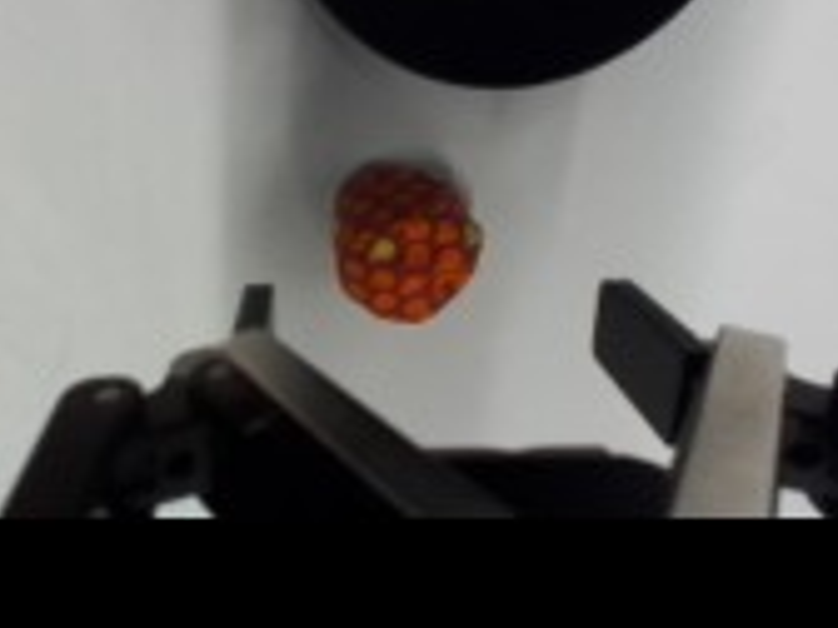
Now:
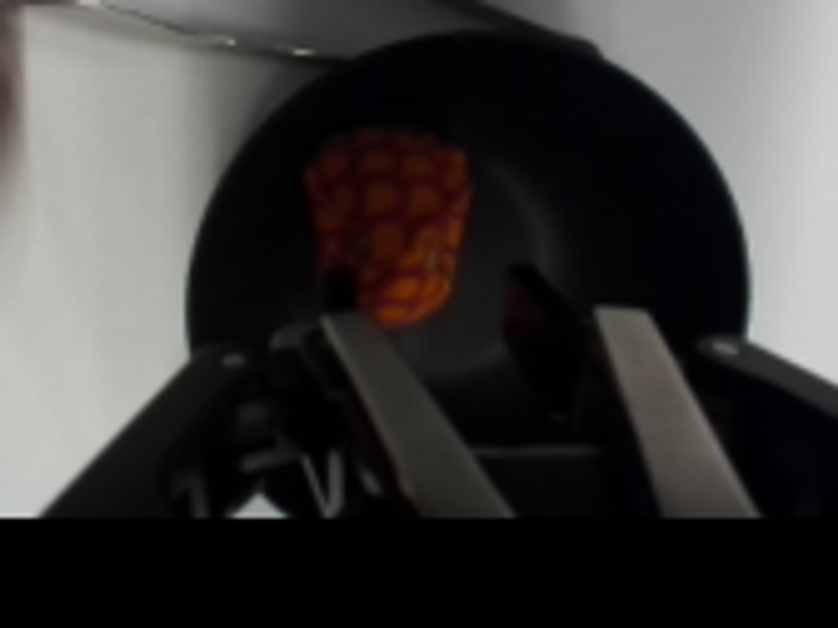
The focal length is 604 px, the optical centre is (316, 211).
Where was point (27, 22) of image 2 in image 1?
out of view
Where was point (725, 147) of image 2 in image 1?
out of view
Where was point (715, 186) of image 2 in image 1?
out of view
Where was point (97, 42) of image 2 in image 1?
out of view
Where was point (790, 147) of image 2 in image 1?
out of view
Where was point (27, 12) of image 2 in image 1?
out of view
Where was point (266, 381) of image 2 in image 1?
on the gripper
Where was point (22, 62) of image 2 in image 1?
out of view
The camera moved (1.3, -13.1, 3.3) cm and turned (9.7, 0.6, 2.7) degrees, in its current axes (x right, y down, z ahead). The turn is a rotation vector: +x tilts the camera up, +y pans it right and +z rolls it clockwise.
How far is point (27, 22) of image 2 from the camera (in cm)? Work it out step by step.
In image 1: out of view, so can't triangulate
Estimated depth ≈ 22.9 cm
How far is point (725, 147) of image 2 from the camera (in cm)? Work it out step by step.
In image 1: out of view, so can't triangulate
Estimated depth ≈ 24.4 cm
